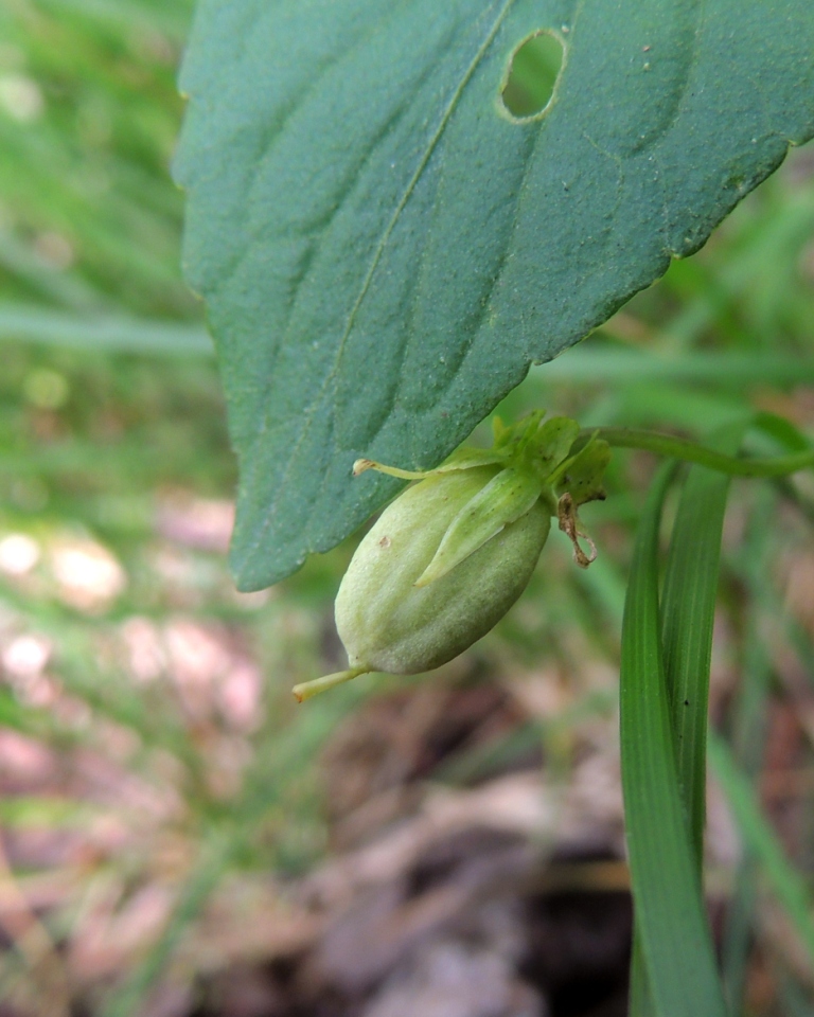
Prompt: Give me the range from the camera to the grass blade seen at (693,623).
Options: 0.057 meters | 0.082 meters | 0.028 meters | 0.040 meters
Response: 0.057 meters

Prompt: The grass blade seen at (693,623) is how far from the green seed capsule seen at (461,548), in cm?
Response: 1.1 centimeters

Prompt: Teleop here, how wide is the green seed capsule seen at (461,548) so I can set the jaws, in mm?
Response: 8 millimeters

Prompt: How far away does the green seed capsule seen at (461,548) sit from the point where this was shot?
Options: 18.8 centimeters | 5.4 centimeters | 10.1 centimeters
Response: 5.4 centimeters

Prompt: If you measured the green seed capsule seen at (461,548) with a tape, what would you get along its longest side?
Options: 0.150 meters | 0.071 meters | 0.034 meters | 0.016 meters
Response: 0.016 meters

